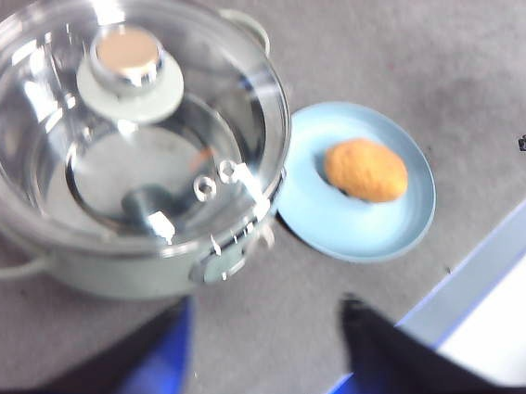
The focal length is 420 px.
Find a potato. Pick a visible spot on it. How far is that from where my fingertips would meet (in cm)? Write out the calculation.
Where the fingertips would meet: at (266, 308), depth ≈ 13.3 cm
Potato: at (362, 167), depth ≈ 44.1 cm
Ahead = object depth − fingertip depth = 44.1 − 13.3 = 30.8 cm
Right of the fingertips ≈ 10.0 cm
Down from the fingertips ≈ -8.5 cm
Total distance = √(ahead² + right² + down²) = √(30.8² + 10.0² + (-8.5)²) = 33.5 cm
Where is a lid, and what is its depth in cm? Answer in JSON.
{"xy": [126, 122], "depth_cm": 28.7}
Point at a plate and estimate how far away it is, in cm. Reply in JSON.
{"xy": [351, 229], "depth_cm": 46.2}
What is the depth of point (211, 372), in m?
0.39
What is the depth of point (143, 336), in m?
0.10
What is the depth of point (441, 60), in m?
0.60
